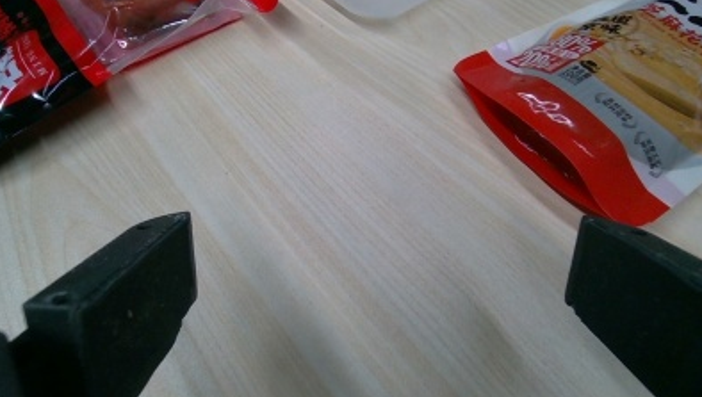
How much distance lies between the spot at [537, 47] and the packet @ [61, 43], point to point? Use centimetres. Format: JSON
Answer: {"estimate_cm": 20}
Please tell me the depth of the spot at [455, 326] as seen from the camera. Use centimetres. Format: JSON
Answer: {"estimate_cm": 12}
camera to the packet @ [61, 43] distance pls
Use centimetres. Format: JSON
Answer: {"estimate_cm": 16}
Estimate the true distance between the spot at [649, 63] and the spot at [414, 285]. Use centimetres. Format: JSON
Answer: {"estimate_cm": 12}
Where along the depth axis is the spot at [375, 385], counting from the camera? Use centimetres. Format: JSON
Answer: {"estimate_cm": 11}
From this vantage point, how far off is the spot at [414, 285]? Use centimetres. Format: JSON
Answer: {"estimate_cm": 13}
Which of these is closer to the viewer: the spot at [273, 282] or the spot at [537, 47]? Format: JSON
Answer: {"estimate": "spot at [273, 282]"}
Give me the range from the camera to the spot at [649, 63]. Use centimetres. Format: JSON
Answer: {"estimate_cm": 15}
